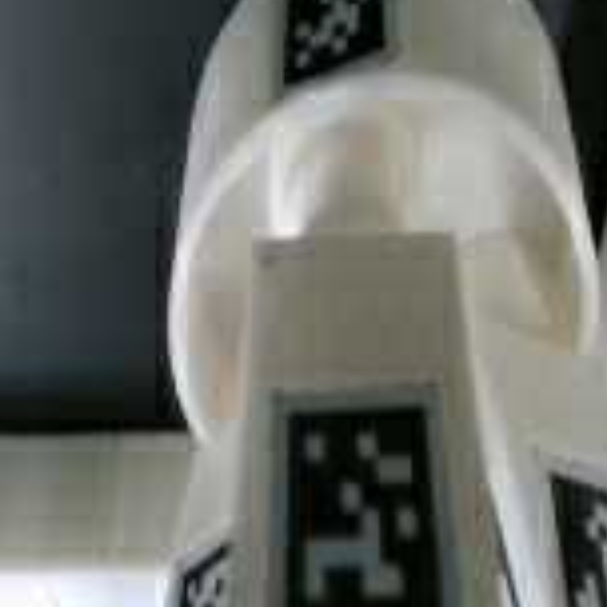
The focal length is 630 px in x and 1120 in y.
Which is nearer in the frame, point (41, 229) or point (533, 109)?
point (533, 109)

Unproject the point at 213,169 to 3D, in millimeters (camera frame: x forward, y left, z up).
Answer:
(131, 18, 15)

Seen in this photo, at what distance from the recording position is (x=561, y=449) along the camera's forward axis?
0.454 feet

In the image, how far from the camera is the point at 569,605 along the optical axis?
12.4cm

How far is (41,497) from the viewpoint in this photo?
213mm

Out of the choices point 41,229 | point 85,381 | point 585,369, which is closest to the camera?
point 585,369

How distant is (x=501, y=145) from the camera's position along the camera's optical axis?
0.150 meters

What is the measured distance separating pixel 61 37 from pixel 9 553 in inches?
4.06

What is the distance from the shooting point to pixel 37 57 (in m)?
0.157

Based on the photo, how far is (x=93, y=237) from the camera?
182 mm

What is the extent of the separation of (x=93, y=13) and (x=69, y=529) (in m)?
0.102

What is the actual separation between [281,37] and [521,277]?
0.231 feet

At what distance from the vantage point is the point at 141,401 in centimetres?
21.3

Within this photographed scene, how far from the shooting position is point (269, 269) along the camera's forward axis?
9.1cm

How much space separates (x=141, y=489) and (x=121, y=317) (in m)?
0.036

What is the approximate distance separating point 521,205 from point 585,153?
1.9cm

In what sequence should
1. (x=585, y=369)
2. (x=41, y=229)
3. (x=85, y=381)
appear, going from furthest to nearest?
(x=85, y=381)
(x=41, y=229)
(x=585, y=369)

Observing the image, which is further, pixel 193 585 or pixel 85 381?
pixel 85 381

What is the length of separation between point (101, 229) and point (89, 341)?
0.097ft

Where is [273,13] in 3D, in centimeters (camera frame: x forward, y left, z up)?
(13.6, 0.6, 3.5)

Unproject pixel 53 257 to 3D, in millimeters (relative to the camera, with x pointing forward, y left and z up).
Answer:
(186, 72, 7)

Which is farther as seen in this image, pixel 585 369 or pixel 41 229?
pixel 41 229

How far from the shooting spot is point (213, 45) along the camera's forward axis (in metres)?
0.153
